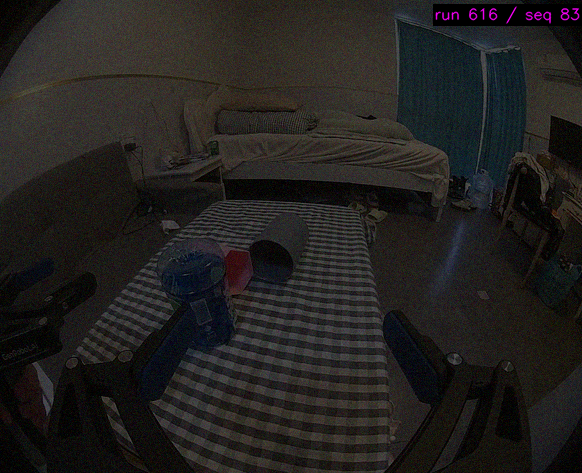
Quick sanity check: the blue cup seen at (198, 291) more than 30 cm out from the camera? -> No
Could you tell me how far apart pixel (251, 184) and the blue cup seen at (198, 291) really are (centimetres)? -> approx 202 cm
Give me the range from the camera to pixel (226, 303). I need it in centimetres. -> Roughly 22 cm.
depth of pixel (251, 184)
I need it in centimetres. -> It's about 209 cm away.
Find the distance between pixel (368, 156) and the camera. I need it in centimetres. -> 149 cm, roughly.
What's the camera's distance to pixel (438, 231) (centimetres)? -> The camera is 148 cm from pixel (438, 231).
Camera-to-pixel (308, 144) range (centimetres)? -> Approximately 154 cm.
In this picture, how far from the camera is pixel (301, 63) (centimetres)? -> Maybe 230 cm.
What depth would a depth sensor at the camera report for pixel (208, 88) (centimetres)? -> Looks like 173 cm.
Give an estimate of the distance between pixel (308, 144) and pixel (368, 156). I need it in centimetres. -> It's about 46 cm.
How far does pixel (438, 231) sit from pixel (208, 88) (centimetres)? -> The distance is about 247 cm.
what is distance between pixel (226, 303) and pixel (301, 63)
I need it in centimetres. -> Roughly 327 cm.
